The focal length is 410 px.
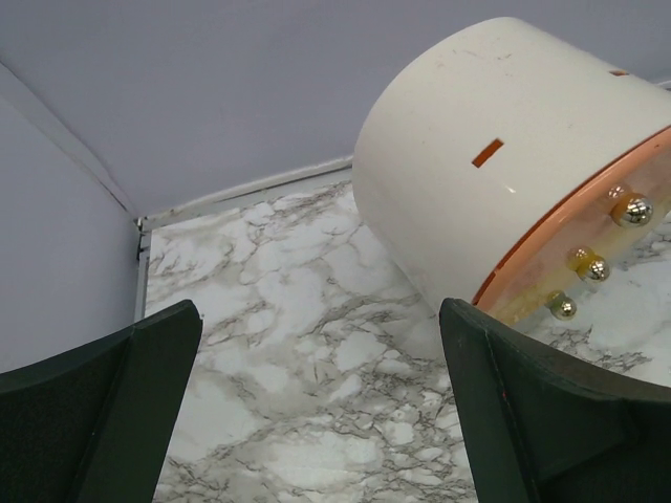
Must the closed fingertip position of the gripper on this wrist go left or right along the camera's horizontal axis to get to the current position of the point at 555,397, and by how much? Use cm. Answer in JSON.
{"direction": "right", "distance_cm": 4.6}

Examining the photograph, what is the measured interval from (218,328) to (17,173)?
0.889ft

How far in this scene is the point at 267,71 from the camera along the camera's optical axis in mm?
482

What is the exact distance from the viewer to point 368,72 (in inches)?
19.89

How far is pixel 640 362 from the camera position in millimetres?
404

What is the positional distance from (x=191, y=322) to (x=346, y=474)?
327 mm

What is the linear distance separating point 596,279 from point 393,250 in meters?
0.163

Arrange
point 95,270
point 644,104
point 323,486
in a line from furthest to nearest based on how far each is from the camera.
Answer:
1. point 95,270
2. point 323,486
3. point 644,104

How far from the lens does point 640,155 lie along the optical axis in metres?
0.228

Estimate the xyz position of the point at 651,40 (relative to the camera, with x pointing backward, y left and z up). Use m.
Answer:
(-0.532, -0.408, 0.283)

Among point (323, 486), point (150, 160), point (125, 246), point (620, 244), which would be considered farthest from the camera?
point (125, 246)

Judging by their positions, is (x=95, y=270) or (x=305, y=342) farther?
(x=95, y=270)

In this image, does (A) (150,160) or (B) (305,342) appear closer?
(B) (305,342)

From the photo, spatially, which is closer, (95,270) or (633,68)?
(95,270)

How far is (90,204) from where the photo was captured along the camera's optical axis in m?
0.540

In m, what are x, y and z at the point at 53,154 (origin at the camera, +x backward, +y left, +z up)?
(-0.492, 0.345, 0.124)

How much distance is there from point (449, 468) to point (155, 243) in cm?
47.9

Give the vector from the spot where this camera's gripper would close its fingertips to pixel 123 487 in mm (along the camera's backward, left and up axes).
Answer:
(53, 44, -36)

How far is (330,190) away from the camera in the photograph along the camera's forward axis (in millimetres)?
588

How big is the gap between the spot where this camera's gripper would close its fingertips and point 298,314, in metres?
0.354

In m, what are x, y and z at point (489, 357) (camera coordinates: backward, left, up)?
(-0.103, -0.038, -0.025)

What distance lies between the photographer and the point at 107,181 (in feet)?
1.870

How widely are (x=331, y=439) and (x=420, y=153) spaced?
0.971 ft

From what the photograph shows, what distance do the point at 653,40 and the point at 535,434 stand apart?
667 mm

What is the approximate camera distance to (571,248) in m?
0.276

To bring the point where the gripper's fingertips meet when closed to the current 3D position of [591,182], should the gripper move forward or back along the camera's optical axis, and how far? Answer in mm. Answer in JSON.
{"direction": "forward", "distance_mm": 79}

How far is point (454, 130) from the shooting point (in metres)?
0.282
